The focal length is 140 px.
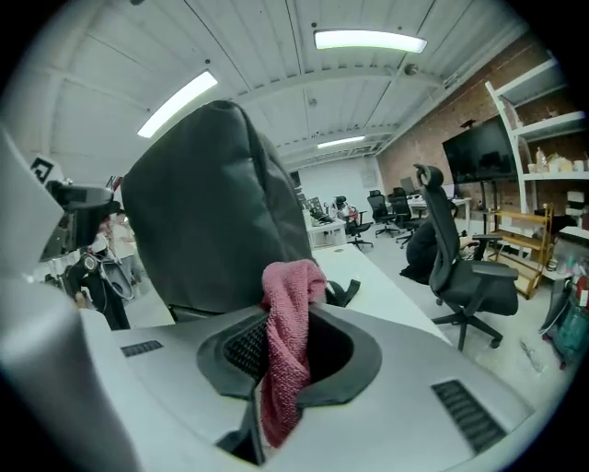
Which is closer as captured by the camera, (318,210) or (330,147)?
(318,210)

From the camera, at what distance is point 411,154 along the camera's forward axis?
2.624 m

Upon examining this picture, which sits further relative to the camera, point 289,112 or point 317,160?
point 317,160

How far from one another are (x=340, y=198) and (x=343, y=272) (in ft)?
9.123

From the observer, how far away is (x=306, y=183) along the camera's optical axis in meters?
4.786

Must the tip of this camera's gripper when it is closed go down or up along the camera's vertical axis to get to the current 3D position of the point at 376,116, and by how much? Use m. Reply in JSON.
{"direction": "up", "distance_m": 2.908}

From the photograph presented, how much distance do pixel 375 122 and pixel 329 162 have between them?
2060 mm

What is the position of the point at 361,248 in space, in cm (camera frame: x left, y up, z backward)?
(-150.2, -31.2, -283.4)

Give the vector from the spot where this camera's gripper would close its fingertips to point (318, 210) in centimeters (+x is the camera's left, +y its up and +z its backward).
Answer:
(-38.9, 38.6, -184.0)

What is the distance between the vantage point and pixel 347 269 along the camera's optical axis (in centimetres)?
51.5

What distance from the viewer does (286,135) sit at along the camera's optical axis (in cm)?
303.2

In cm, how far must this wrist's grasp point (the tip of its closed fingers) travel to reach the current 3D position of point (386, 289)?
34.9

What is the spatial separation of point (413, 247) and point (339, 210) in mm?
1768

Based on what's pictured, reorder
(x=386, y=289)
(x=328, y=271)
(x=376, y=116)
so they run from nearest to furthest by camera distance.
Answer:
(x=386, y=289)
(x=328, y=271)
(x=376, y=116)

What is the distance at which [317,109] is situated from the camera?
2184 millimetres

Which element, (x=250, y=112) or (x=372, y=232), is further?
(x=372, y=232)

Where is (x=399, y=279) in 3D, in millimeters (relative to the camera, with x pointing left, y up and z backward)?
(-1406, -596, -1505)

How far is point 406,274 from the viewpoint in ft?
4.712

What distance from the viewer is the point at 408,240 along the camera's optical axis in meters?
2.310

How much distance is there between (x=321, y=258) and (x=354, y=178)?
472.4 cm

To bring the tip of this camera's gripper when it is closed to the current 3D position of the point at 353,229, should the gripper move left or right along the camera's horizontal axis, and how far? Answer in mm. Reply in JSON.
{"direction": "right", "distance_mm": 1293}

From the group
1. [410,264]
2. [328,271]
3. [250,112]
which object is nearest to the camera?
[328,271]

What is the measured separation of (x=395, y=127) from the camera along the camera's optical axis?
2.808m

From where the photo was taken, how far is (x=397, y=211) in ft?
7.863

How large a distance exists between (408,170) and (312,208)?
3286 mm

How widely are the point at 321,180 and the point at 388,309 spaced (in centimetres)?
495.4

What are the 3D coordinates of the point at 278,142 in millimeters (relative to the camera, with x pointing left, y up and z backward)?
(356, 2402, -3267)
